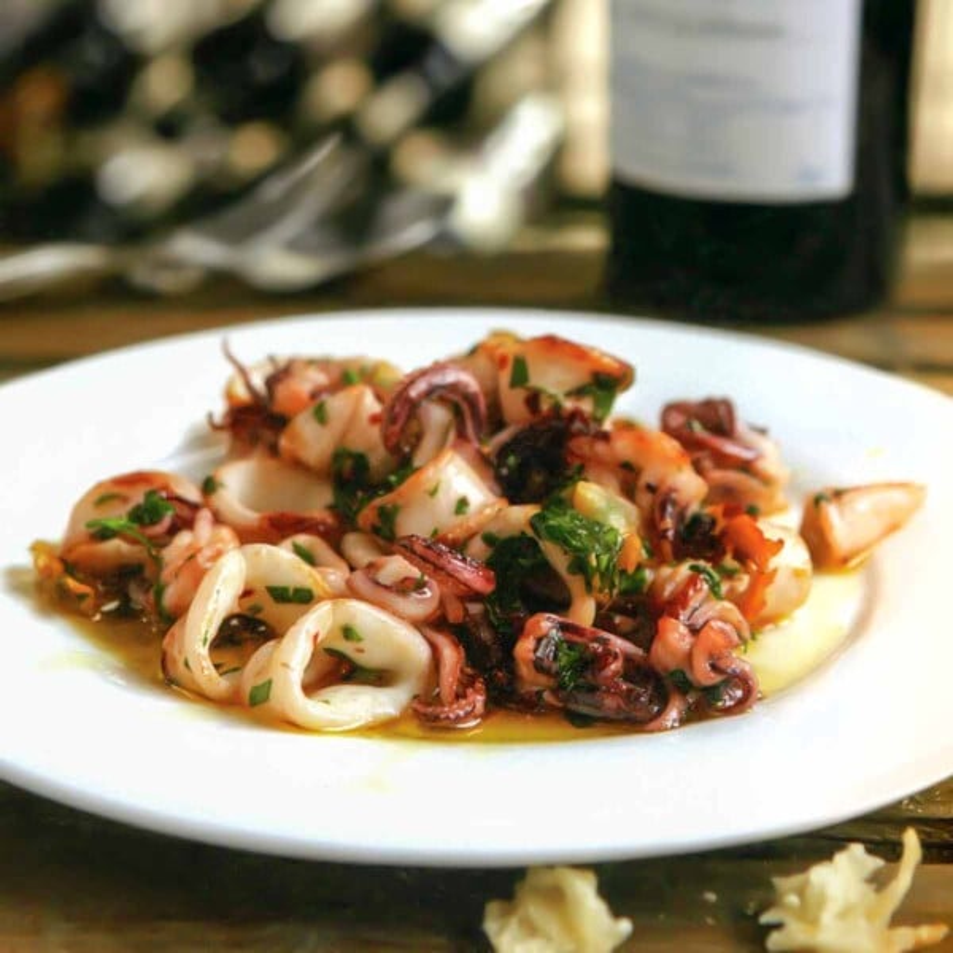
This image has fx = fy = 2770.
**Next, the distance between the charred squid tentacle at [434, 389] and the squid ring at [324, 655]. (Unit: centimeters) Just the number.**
7.4

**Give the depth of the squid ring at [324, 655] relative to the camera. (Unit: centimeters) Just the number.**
55.3

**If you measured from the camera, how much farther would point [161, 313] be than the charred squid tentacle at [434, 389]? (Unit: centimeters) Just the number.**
27.0

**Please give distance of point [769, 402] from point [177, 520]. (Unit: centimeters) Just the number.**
16.9

